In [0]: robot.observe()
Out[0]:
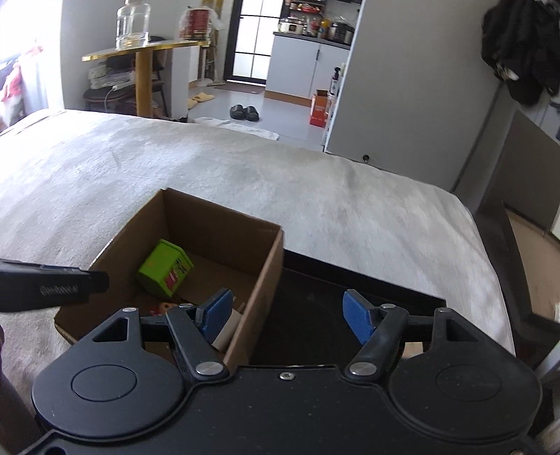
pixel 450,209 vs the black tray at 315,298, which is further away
Pixel 450,209.
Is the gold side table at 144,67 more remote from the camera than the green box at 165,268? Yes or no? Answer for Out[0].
Yes.
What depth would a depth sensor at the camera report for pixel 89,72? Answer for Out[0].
1041 millimetres.
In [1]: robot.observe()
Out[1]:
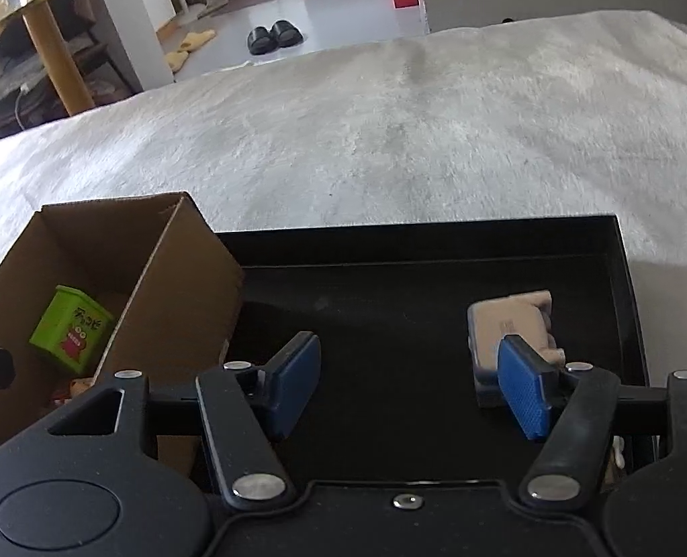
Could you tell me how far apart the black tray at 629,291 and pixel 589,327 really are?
38 millimetres.
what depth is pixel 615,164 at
350 millimetres.
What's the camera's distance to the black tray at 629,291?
235 millimetres.
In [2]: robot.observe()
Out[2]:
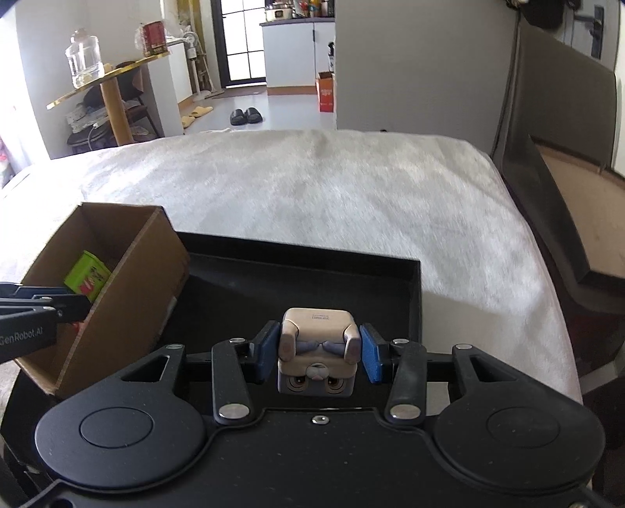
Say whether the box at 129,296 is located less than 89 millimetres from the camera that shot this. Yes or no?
No.
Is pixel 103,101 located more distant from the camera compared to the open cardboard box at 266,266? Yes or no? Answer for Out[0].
Yes.
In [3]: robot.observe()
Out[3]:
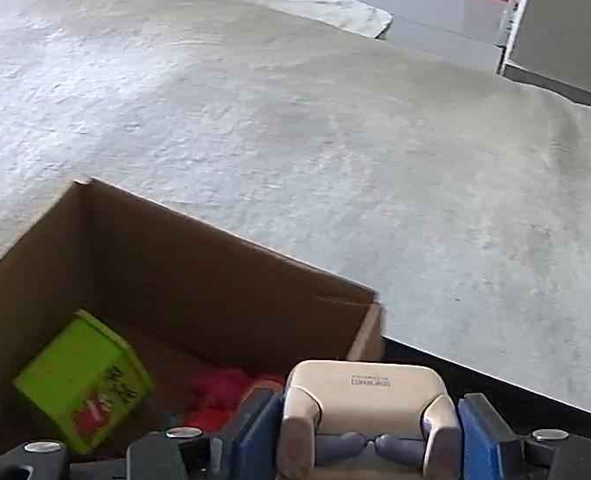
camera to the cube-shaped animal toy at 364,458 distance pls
130 millimetres.
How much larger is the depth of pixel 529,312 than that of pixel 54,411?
155 millimetres.
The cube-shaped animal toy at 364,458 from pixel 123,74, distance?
531 millimetres.
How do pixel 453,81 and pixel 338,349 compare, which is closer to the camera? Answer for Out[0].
Pixel 338,349.
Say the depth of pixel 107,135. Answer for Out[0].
600 millimetres.
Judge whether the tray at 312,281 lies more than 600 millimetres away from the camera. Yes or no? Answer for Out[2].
No.
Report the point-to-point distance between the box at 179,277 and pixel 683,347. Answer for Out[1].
288 millimetres.
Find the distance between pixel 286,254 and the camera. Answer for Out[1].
356 millimetres.
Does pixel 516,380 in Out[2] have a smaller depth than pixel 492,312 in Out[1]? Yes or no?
Yes.
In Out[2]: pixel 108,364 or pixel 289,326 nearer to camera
Pixel 289,326.
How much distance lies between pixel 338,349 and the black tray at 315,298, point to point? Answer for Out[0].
76 millimetres.
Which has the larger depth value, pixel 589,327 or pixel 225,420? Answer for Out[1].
Pixel 589,327.
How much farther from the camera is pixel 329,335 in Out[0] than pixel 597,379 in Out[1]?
211 millimetres.
